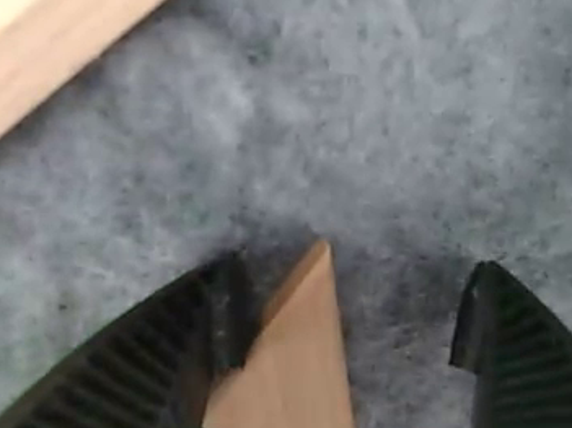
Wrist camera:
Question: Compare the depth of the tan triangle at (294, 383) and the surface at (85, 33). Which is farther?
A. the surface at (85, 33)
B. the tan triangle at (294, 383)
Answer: B.

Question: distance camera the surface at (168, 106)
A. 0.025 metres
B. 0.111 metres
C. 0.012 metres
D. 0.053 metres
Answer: B.

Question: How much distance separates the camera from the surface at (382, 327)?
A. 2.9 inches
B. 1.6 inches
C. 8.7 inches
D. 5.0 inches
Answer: D.

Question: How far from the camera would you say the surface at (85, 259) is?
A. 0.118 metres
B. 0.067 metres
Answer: A.

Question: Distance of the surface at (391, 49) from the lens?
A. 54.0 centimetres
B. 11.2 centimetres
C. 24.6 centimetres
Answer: B.

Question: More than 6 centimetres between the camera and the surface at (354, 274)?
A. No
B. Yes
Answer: B.

